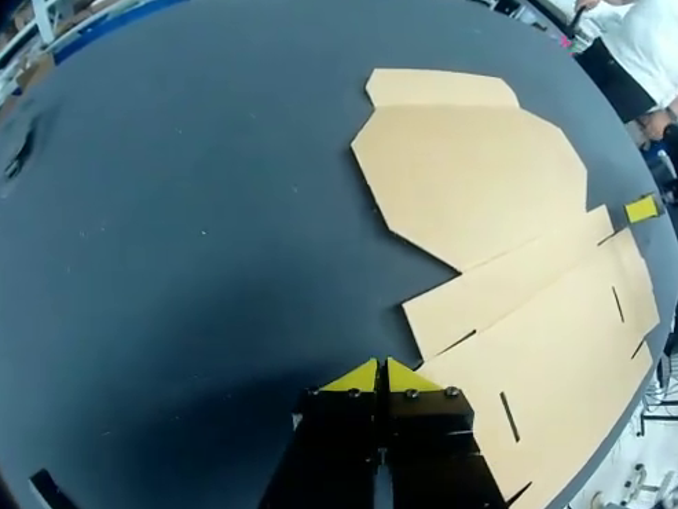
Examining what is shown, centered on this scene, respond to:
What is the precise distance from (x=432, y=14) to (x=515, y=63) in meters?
0.141

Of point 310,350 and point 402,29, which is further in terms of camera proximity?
point 402,29

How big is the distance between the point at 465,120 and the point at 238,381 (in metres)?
0.264

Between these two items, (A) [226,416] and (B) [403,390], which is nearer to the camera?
(B) [403,390]

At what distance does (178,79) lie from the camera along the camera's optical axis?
0.190 metres

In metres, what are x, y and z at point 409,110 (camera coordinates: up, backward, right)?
(0.119, -0.212, 0.054)

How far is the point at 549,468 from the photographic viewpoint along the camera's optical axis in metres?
0.138

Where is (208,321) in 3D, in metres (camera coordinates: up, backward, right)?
(-0.035, -0.144, -0.072)

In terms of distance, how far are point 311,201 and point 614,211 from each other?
1.221 feet

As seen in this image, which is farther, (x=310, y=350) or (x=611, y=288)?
(x=611, y=288)

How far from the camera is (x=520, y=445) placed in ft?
0.473

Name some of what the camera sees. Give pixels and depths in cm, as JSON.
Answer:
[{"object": "cardboard", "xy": [506, 237], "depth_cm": 19.1}]

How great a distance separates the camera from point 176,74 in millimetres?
191

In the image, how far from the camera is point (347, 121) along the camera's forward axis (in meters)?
0.198

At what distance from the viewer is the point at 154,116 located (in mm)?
176

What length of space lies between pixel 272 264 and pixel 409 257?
0.081 m

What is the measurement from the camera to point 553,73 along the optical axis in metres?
0.327

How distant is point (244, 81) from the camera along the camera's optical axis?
197 millimetres
